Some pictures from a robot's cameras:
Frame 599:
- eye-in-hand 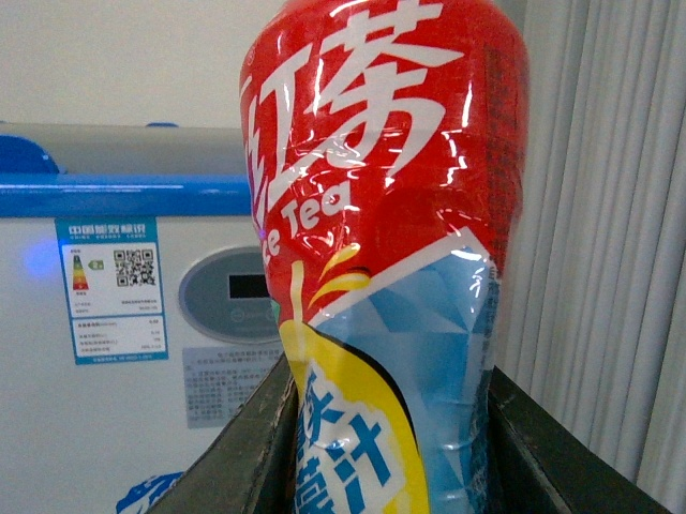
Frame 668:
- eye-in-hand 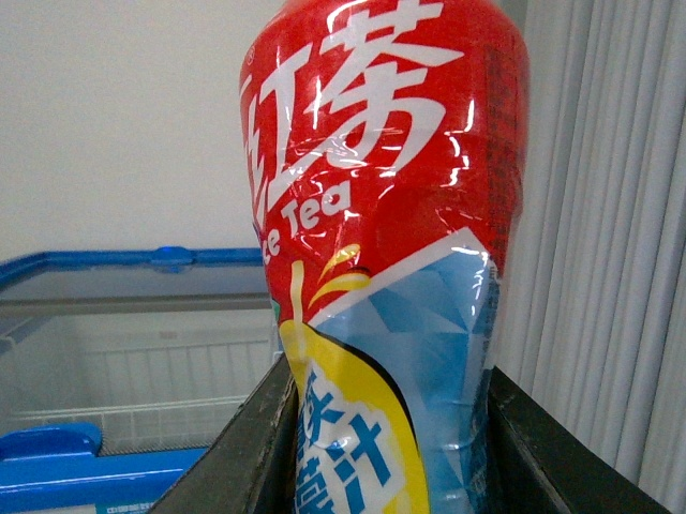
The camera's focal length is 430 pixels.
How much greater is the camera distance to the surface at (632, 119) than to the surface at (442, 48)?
The surface at (632, 119) is 449 millimeters farther back.
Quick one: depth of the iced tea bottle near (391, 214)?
It's 66 millimeters away.
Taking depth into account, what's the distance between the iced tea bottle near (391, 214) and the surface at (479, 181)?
approx 15 millimeters
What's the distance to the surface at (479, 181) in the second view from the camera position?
The surface at (479, 181) in the second view sits about 68 millimeters away.
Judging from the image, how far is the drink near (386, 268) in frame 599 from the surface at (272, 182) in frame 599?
They're about 27 millimeters apart.
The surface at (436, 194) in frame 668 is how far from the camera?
Around 67 millimeters.
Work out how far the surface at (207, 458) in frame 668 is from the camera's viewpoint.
Around 65 millimeters.
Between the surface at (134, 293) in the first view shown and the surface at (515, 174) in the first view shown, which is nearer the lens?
The surface at (515, 174) in the first view shown is closer.
